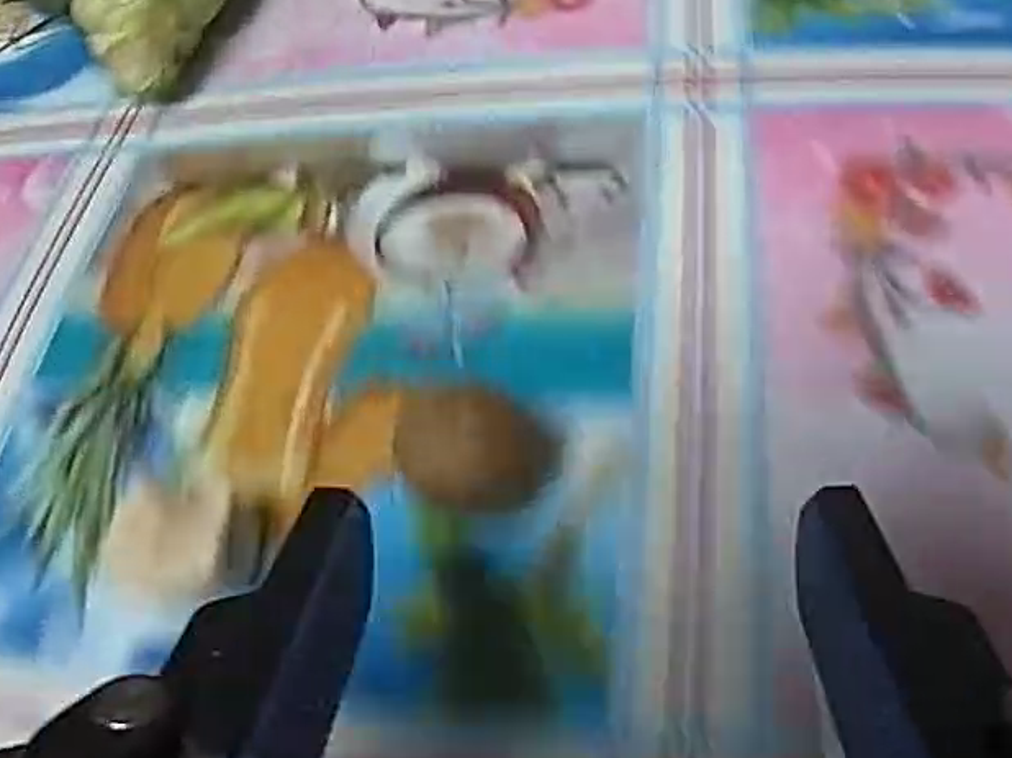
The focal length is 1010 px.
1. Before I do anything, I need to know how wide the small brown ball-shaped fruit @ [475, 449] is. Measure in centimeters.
2.8 centimeters.
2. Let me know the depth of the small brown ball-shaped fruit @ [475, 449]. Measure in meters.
0.164 meters.
